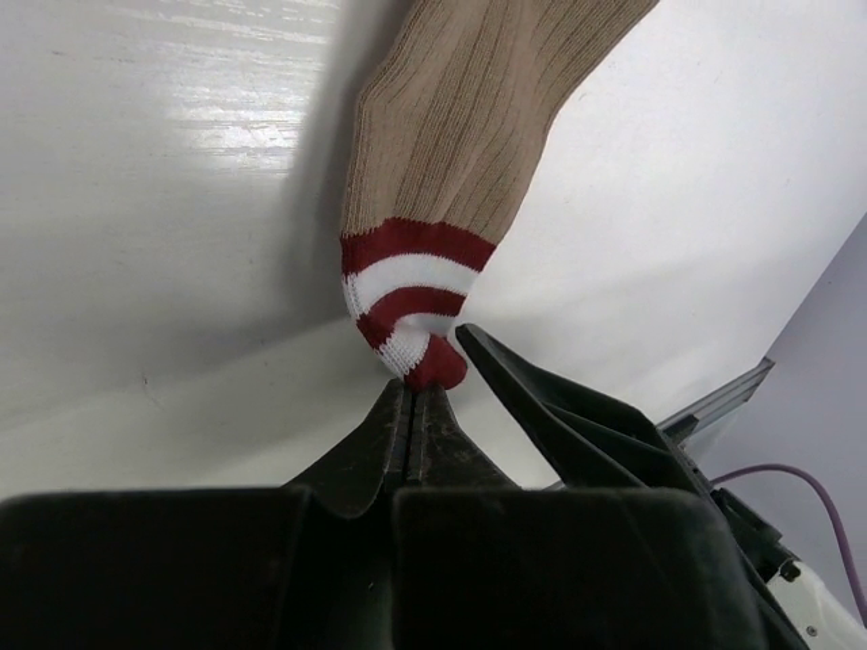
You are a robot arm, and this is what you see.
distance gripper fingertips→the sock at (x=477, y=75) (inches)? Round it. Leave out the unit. 3
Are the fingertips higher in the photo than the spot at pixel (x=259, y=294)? No
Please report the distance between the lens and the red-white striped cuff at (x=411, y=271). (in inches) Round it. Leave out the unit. 6
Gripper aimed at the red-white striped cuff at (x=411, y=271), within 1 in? Yes
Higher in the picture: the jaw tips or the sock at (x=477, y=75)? The sock at (x=477, y=75)
